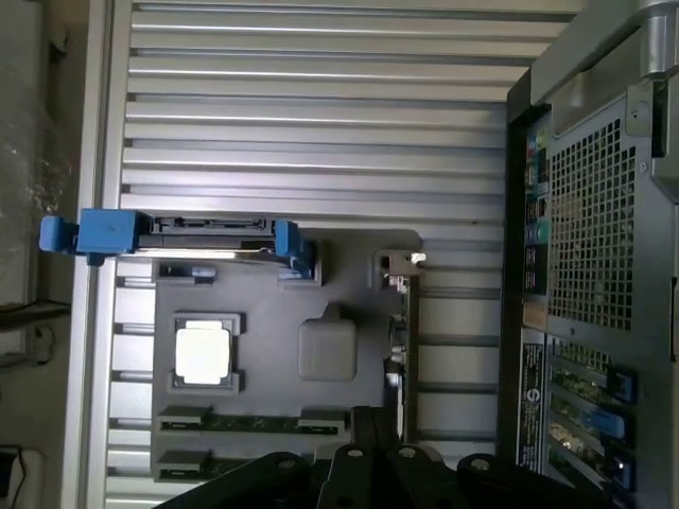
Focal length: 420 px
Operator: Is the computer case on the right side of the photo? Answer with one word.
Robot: Yes
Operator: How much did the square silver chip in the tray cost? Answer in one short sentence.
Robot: The photo doesn't show what it cost, so I can't tell.
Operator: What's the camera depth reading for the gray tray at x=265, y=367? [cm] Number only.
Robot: 34.0
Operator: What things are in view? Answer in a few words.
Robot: Slatted metal surface, gray tray holding computer parts, blue bracketed part, computer case, black gripper
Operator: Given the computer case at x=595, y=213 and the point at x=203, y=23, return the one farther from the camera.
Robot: point at x=203, y=23
